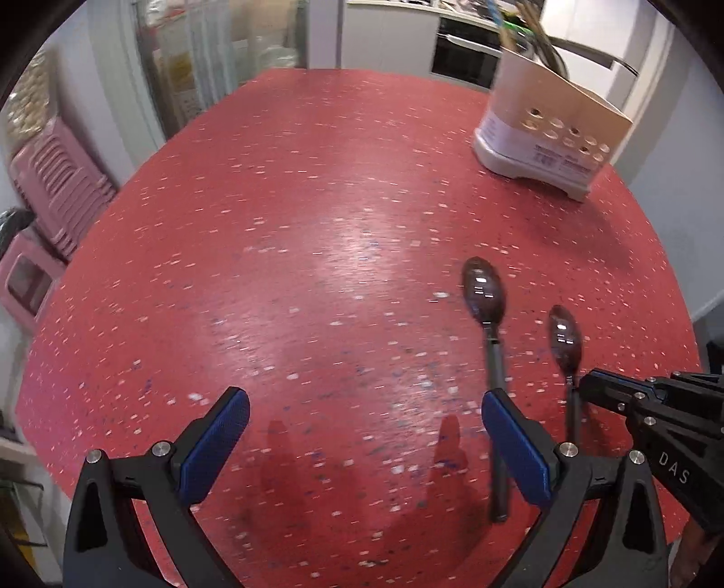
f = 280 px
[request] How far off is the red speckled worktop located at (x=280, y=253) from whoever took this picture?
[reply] 17.5 centimeters
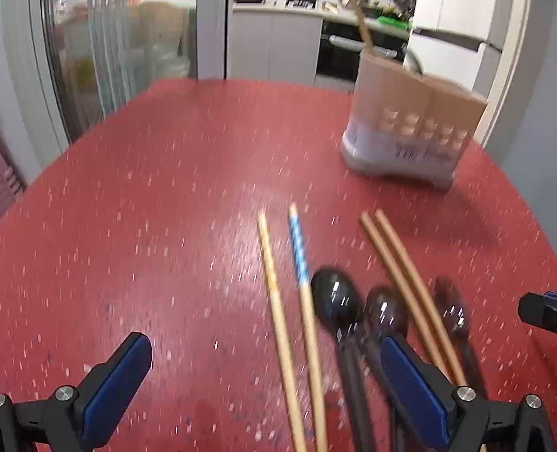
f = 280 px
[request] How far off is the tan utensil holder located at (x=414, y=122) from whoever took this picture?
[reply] 25.6 centimeters
